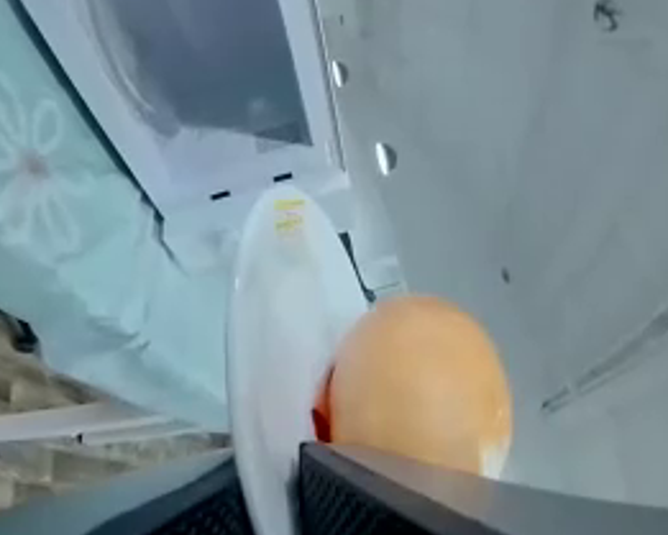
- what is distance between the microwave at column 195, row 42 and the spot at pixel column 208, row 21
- 2.5 cm.
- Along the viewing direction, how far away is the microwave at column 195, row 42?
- 32.8 cm.
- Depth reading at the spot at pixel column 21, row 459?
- 85.9 cm.
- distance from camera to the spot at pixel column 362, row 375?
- 13.6 cm.
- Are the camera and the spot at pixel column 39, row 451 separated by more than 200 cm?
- No.
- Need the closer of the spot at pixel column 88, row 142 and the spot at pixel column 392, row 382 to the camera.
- The spot at pixel column 392, row 382.
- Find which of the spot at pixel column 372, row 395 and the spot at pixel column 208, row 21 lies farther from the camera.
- The spot at pixel column 208, row 21.
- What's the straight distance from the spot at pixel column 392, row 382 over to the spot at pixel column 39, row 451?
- 134.6 cm.
